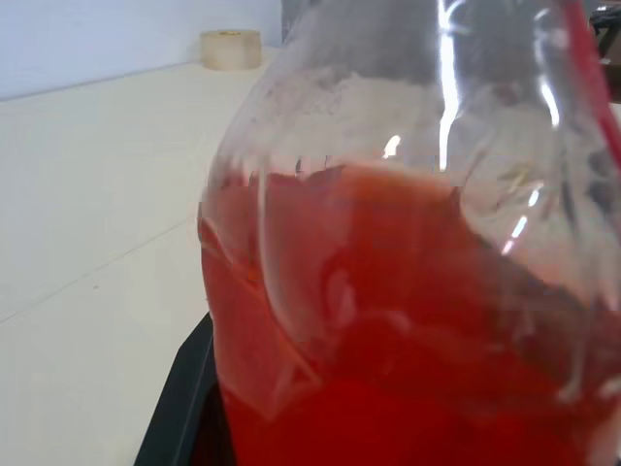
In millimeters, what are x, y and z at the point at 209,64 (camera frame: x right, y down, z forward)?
(-195, -318, 715)

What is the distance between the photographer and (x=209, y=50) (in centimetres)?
70.3

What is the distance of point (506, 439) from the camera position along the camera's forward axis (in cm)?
8.4

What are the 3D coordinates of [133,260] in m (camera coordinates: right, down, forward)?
(-0.120, 0.018, 0.255)

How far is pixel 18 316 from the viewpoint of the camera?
21.6 cm

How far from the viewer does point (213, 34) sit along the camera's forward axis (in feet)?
2.293

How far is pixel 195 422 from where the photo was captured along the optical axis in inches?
2.40

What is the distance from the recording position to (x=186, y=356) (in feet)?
0.236

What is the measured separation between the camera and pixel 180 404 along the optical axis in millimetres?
64

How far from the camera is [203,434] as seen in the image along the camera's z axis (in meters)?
0.061

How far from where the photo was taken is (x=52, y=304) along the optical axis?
224 millimetres
